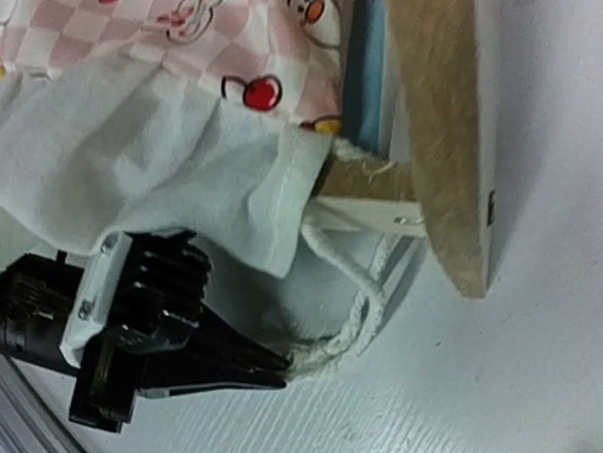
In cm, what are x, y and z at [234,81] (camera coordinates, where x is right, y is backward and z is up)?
(-2.1, -14.5, 4.6)

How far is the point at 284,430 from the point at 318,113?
18.8 centimetres

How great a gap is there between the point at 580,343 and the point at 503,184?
0.094m

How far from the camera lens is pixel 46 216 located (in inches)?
5.32

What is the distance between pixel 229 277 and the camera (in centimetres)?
29.3

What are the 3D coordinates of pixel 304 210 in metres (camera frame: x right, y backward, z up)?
(0.001, -0.149, 0.005)

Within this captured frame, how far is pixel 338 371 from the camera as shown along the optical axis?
0.252m

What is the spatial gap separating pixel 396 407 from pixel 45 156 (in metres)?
0.204

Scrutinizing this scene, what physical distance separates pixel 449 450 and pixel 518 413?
4.1cm

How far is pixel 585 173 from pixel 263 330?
0.670 feet

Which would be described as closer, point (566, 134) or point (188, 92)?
point (188, 92)

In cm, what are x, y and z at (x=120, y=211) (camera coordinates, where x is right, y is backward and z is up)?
(-5.9, -14.9, 0.5)

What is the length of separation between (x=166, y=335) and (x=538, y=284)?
18.3 cm

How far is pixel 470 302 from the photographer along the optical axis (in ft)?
0.766

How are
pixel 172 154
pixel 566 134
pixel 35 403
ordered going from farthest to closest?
pixel 35 403 → pixel 566 134 → pixel 172 154

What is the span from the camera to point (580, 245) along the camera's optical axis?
0.717 ft

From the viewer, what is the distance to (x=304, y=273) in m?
0.274

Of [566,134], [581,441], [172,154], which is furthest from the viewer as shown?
[566,134]

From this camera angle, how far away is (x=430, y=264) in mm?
248

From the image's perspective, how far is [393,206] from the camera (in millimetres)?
140

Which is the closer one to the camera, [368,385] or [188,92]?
[188,92]

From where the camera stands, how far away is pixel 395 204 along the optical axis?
139mm

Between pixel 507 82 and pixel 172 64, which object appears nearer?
pixel 172 64
